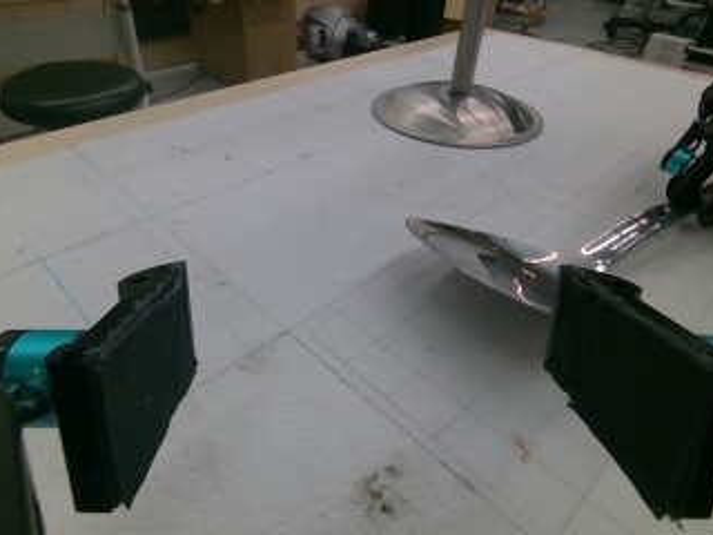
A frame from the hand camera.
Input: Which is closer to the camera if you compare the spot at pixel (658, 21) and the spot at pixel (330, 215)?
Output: the spot at pixel (330, 215)
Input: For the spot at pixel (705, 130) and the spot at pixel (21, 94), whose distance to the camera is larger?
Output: the spot at pixel (21, 94)
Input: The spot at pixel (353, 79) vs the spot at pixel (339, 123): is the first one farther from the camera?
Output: yep
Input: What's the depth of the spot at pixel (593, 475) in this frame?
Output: 6.9 in
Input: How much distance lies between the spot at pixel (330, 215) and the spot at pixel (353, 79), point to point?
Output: 10.4 in
